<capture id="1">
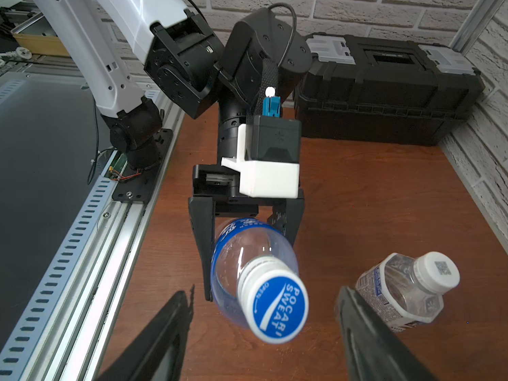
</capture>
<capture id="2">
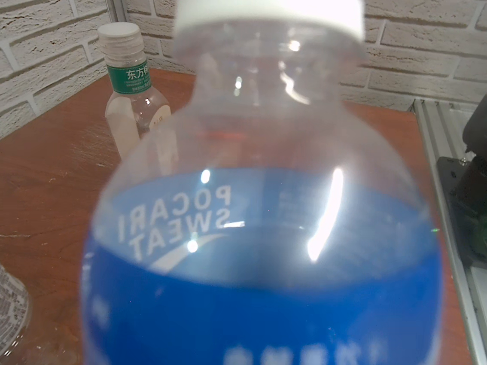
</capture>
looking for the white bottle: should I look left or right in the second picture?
left
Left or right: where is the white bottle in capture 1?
right
